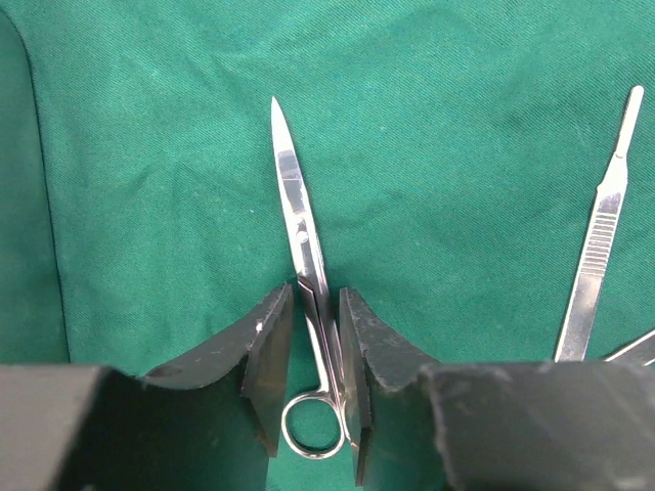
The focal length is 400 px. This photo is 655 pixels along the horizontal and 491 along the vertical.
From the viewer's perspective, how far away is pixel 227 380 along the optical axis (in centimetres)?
6.8

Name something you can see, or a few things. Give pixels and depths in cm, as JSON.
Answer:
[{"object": "thin handles", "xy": [594, 257], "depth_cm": 14.3}, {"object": "dark green cloth drape", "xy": [461, 102], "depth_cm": 13.6}, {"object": "shiny steel scissor-like forceps", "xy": [295, 205], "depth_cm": 14.3}]

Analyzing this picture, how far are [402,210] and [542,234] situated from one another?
2.01 inches

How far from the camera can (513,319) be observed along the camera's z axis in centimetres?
14.8

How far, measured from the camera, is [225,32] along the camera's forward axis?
0.14 metres

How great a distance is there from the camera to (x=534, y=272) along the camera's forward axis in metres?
0.14

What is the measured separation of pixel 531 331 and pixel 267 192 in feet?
0.36

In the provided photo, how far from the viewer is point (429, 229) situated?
14.4 centimetres

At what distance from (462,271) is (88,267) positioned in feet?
0.46

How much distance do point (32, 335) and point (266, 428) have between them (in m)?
0.10

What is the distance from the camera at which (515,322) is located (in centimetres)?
14.9

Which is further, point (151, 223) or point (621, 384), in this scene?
point (151, 223)

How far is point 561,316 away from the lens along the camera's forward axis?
5.80 inches

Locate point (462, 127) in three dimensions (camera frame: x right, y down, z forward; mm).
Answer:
(45, -43, 137)

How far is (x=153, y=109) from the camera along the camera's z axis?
0.14 meters

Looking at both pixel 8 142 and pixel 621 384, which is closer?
pixel 621 384

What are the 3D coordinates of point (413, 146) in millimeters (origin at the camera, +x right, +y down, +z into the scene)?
(29, -36, 139)
